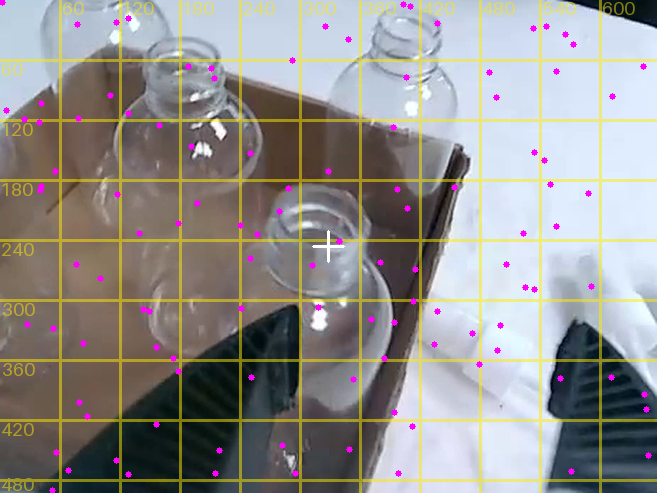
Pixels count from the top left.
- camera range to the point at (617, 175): 12.5 inches
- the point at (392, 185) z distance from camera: 8.3 inches
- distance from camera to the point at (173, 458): 3.6 inches
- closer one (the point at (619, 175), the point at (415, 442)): the point at (415, 442)
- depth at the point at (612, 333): 9.7 inches
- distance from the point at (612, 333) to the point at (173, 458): 8.0 inches
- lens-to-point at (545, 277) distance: 10.6 inches
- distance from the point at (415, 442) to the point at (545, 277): 3.7 inches
